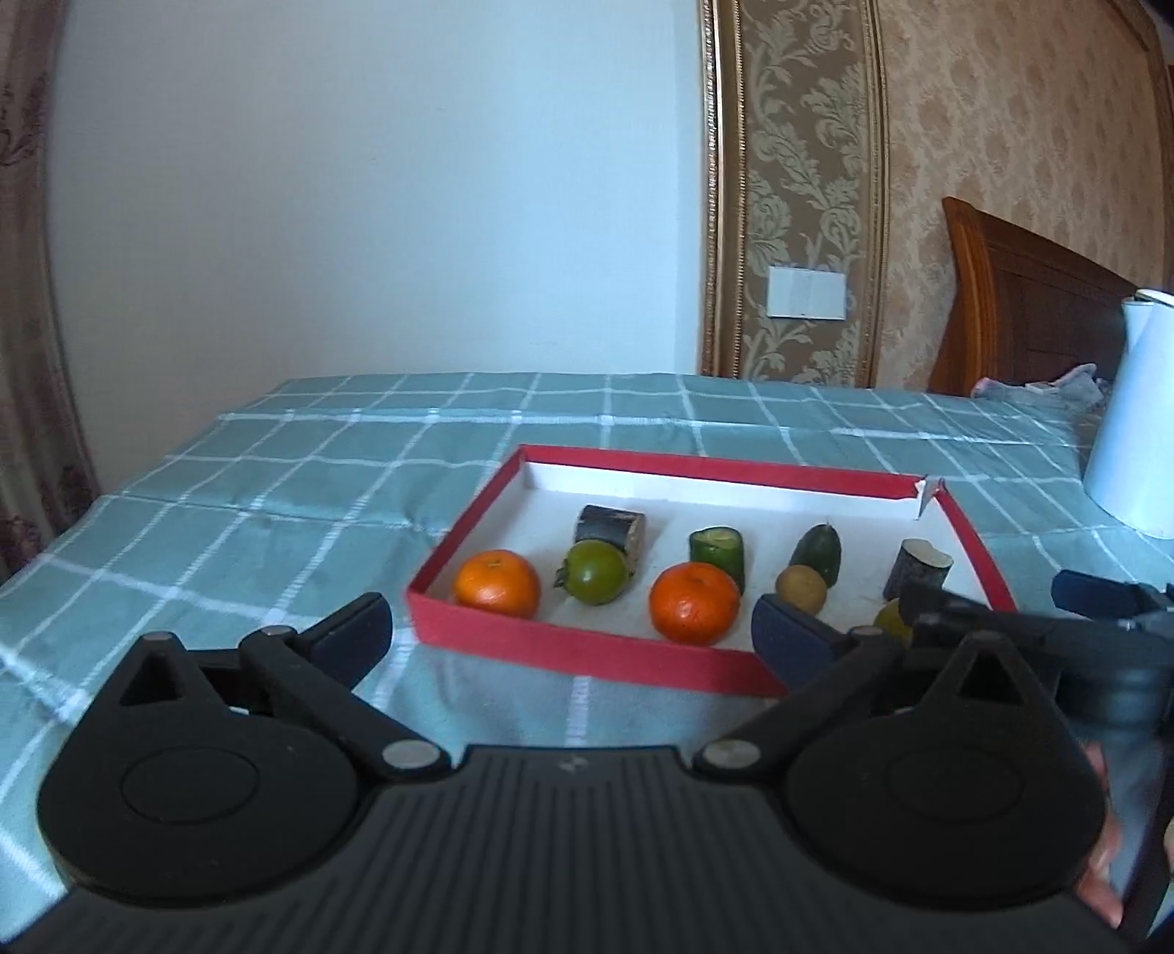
If an outpainting tool extended the scene outward past the green tomato-like fruit at (596, 572), away from the small brownish round fruit at (801, 588), which border would grow, right or left?
=> left
Would the small brownish round fruit at (801, 588) be on the right or left hand side of a person facing the camera head-on?
=> left
If arms enter from the left and right edges of the photo and the nearer arm always does the grasp, should the right arm take the teal checked cloth at (293, 470)?
=> no
